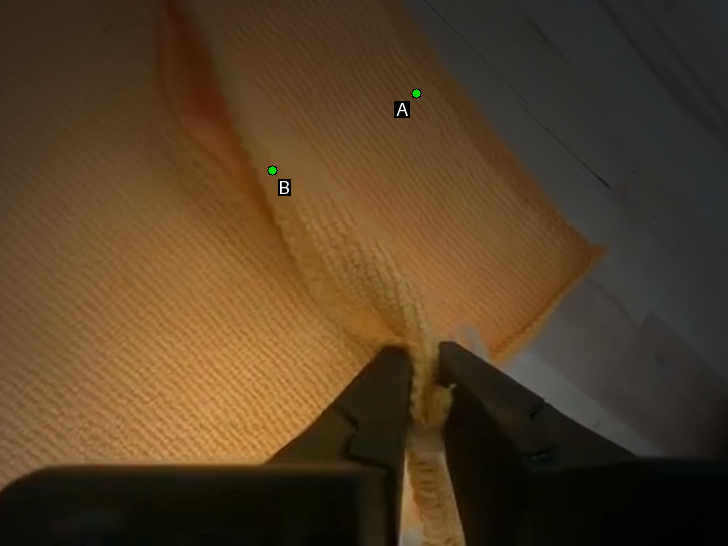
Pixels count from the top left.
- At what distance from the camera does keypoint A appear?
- Estimated at 14.6 cm.
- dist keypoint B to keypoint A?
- Roughly 5.2 cm.
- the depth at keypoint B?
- Close to 12.5 cm.
